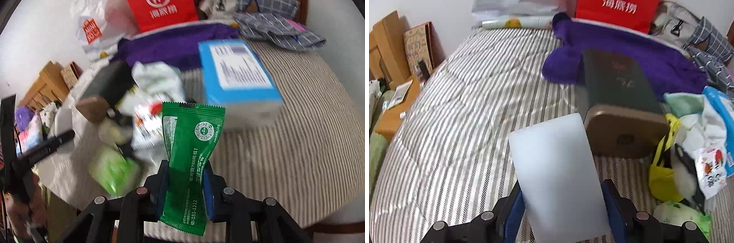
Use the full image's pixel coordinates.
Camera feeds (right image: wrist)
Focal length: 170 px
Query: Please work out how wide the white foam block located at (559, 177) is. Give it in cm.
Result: ~4 centimetres.
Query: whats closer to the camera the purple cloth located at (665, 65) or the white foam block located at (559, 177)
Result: The white foam block.
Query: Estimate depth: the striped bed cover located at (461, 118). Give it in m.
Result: ~0.19 metres.
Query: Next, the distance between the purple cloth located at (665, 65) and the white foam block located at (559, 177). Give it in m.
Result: ~0.40 metres.
